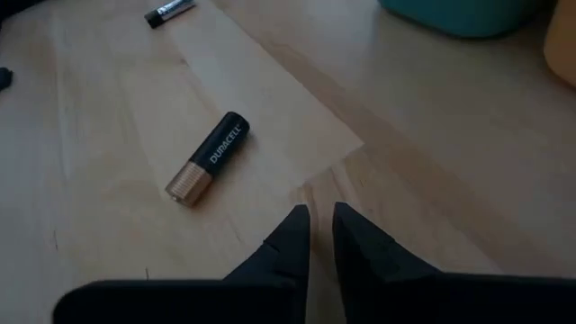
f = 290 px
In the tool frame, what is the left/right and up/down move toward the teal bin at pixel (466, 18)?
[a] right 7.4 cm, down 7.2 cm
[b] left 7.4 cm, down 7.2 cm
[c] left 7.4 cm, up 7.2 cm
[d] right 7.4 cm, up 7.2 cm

[d]

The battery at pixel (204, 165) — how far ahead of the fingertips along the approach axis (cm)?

2.6 cm.

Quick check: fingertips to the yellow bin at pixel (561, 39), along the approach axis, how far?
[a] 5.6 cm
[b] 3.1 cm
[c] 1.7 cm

[b]

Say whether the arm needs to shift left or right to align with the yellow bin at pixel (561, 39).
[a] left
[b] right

[b]

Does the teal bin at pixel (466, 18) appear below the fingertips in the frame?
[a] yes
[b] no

[b]

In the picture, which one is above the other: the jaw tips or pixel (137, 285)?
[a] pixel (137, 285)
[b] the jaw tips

[b]

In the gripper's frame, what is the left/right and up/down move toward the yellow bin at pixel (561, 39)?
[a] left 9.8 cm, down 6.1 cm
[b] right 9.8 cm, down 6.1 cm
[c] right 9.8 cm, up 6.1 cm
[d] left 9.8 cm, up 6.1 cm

[c]

